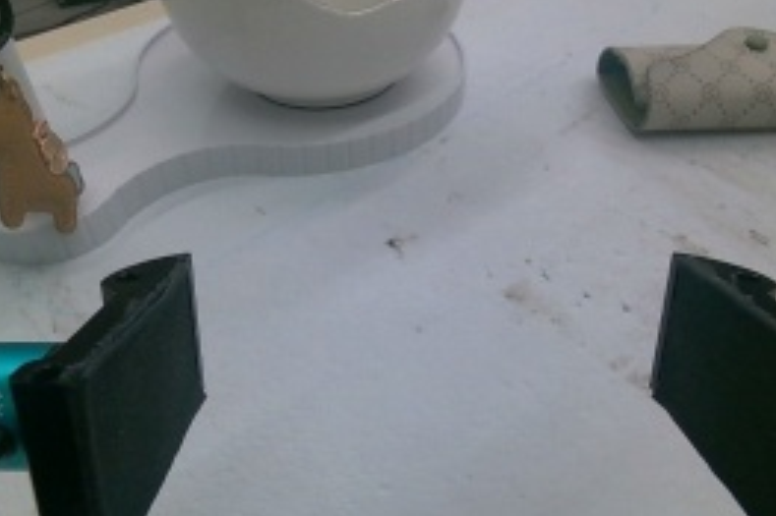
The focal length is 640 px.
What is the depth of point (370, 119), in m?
0.293
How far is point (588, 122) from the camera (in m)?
0.322
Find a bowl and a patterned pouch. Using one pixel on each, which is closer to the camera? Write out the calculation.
Bowl: at (314, 13), depth ≈ 23.9 cm
Patterned pouch: at (747, 84), depth ≈ 29.8 cm
Depths: 23.9 < 29.8
Closer to the camera: bowl
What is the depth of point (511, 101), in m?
0.338
